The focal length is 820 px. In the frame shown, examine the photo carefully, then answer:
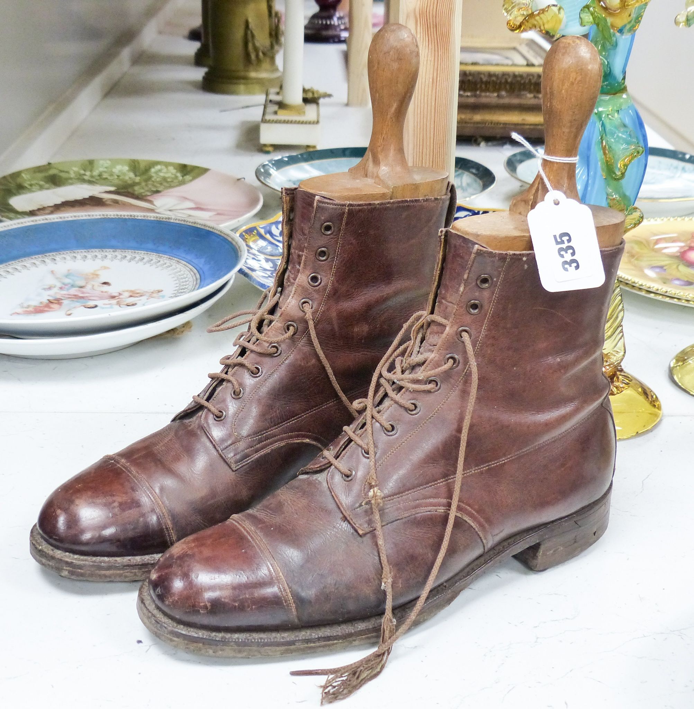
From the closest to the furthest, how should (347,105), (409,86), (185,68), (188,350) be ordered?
(409,86), (188,350), (347,105), (185,68)

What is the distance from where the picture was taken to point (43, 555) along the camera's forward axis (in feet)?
1.89

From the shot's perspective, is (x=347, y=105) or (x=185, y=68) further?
(x=185, y=68)

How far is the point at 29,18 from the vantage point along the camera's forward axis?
1.56 m

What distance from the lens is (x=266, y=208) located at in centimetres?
140

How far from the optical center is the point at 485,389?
56 centimetres

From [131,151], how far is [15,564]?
1273mm

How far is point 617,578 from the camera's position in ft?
2.03

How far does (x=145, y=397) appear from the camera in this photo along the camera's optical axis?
0.86 metres

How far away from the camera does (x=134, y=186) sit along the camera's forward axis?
135 centimetres

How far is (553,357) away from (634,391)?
30 centimetres

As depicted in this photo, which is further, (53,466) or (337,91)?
(337,91)

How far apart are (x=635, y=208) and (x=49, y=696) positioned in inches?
25.5

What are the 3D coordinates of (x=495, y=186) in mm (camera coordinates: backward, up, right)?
(-1496, 306, 270)

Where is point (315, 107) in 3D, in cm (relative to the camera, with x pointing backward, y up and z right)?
(-173, 52, -7)

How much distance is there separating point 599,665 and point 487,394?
7.5 inches

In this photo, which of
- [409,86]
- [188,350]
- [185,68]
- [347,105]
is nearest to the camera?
[409,86]

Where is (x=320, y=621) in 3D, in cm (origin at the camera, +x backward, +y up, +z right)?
(-52, -17, -2)

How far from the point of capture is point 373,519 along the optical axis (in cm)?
54

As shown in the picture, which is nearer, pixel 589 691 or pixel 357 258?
pixel 589 691

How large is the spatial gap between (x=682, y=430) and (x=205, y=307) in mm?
518

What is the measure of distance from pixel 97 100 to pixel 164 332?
1377 millimetres

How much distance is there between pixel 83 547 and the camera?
0.57 m
